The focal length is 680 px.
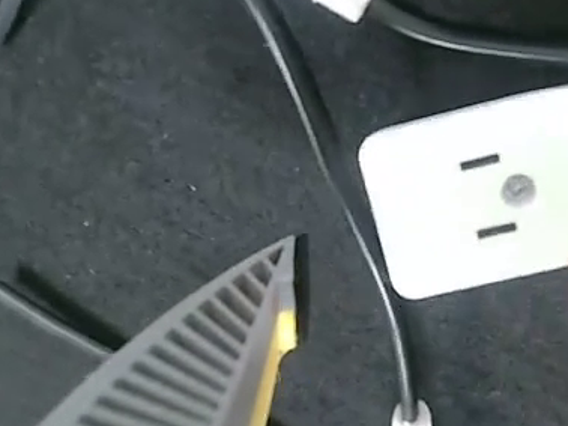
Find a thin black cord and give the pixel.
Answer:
[310, 100]

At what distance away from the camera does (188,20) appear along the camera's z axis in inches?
5.59

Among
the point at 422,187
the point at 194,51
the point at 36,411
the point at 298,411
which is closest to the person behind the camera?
the point at 422,187

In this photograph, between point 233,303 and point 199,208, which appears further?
point 199,208

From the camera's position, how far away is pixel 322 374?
0.530ft

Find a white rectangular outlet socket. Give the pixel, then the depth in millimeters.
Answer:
(517,196), 114 millimeters

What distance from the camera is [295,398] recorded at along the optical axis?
0.166 meters

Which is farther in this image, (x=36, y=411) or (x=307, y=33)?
(x=36, y=411)

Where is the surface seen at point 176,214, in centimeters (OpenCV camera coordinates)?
(-2.4, 0.0, 15.9)

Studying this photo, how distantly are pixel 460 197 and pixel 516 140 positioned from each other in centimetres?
1.3

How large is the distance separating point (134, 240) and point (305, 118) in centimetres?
5.3

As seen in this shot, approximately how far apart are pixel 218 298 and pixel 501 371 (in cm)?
6.9

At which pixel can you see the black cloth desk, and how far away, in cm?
(53, 148), 16.4 cm

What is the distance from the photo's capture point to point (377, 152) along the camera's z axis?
0.117 metres

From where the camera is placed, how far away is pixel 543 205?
0.114 metres

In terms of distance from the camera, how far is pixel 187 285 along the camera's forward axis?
0.541ft

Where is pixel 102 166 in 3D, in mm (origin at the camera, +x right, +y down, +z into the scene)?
(-42, -11, 161)

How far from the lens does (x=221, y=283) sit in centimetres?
11.4

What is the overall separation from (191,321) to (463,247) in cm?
4.8

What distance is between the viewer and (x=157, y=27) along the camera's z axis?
0.475ft
